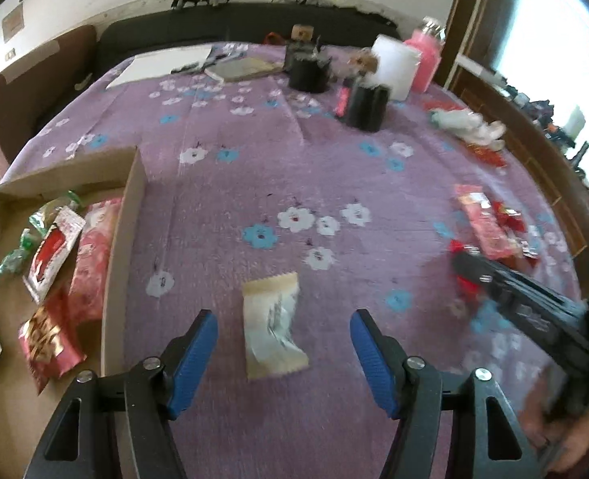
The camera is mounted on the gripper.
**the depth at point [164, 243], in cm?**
15 cm

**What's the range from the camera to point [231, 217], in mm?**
172 mm

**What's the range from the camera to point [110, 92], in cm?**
28 cm

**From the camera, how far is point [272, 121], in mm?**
247 mm

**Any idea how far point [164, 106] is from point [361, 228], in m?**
0.28 m

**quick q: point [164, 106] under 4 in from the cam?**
nope

